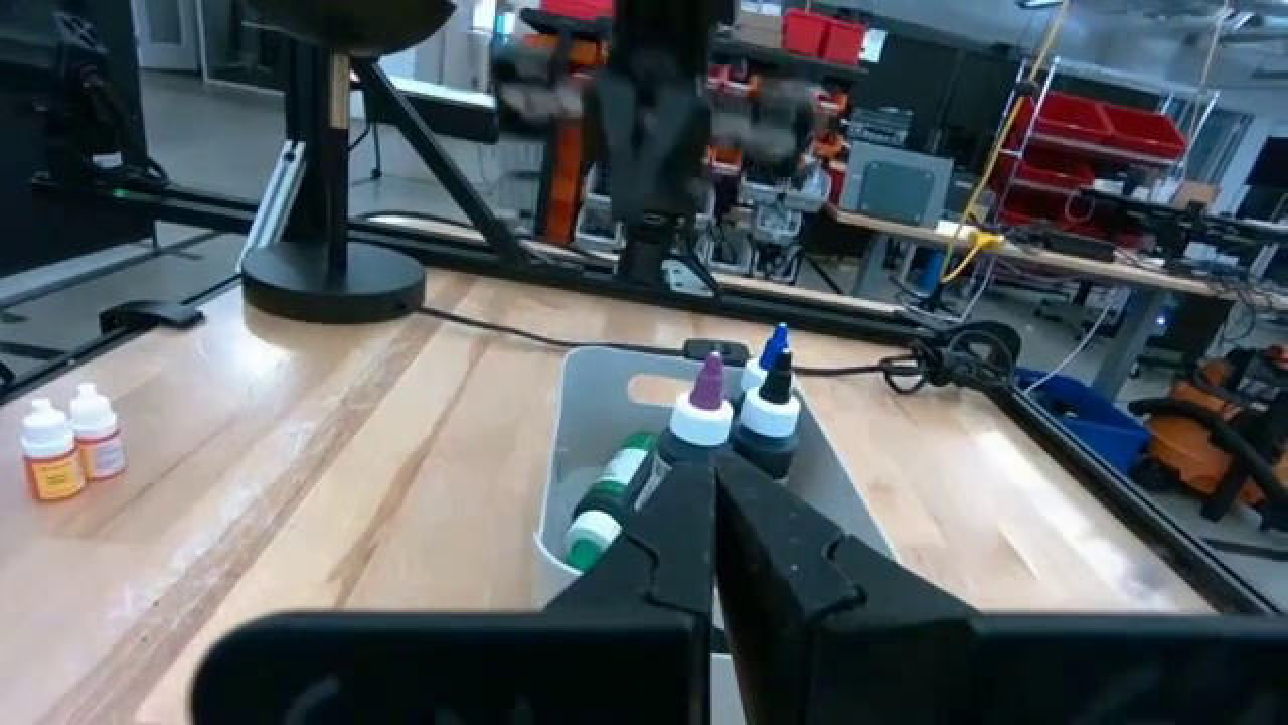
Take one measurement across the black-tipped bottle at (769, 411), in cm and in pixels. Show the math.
Physical span ≈ 2.6 cm
Edge pixels: (743, 403), (795, 420)
Apparent span = √((795 - 743)² + (420 - 403)²) = 55 px
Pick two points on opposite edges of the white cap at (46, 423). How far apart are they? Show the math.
Physical span ≈ 2.5 cm
Edge pixels: (46, 399), (46, 454)
Apparent span = 454 - 399 = 55 px
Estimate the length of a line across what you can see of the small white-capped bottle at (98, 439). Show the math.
Physical span ≈ 4.9 cm
Edge pixels: (84, 383), (108, 477)
Apparent span = √((108 - 84)² + (477 - 383)²) = 97 px
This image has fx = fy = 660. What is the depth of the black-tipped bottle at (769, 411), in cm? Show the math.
Distance from the camera = focal length · physical span / apparent span = 660 · 2.6 / 55 = 31.2 cm
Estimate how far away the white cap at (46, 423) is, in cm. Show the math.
Distance from the camera = focal length · physical span / apparent span = 660 · 2.5 / 55 = 30.0 cm
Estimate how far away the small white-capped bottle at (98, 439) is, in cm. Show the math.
Distance from the camera = focal length · physical span / apparent span = 660 · 4.9 / 97 = 33.3 cm
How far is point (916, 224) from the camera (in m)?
2.18
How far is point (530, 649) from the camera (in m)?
0.04
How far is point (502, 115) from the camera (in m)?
0.38
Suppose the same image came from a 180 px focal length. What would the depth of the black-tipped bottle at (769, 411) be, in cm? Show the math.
Distance from the camera = focal length · physical span / apparent span = 180 · 2.6 / 55 = 8.5 cm
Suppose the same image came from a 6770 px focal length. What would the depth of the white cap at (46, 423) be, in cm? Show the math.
Distance from the camera = focal length · physical span / apparent span = 6770 · 2.5 / 55 = 307.7 cm
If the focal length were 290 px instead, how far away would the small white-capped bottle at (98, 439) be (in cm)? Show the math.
Distance from the camera = focal length · physical span / apparent span = 290 · 4.9 / 97 = 14.6 cm
